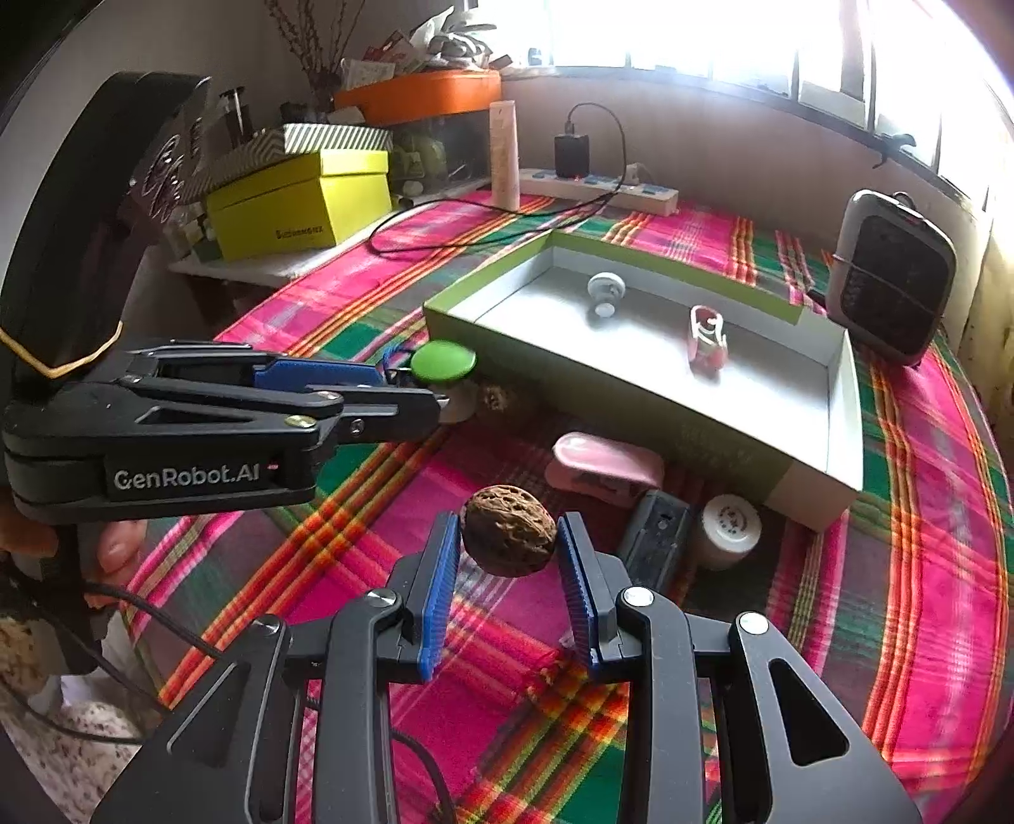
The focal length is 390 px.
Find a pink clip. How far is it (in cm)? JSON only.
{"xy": [614, 473], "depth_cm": 14.5}
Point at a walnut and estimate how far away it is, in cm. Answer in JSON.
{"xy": [508, 530], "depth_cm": 11.0}
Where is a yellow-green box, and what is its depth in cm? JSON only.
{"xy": [311, 201], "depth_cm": 37.8}
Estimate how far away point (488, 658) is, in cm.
12.1
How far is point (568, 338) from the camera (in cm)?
23.7
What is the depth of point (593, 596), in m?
0.078
